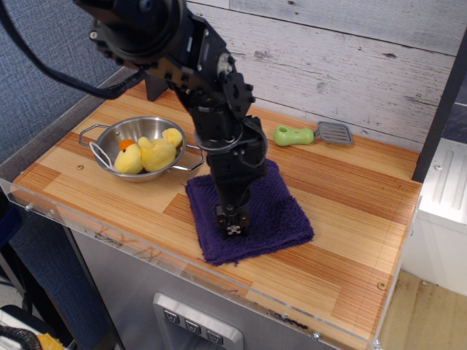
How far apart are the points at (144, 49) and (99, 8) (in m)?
0.034
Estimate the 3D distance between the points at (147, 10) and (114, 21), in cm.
1.7
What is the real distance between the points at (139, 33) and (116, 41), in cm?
1.6
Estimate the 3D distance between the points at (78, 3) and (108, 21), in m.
0.017
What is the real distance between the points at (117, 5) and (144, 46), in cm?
3.3
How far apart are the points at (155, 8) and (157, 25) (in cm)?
0.8
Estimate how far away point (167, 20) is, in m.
0.224
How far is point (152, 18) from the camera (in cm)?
22.2
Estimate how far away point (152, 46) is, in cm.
23.1
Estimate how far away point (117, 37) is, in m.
0.232
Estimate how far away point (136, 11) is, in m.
0.210
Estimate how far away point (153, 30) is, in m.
0.226
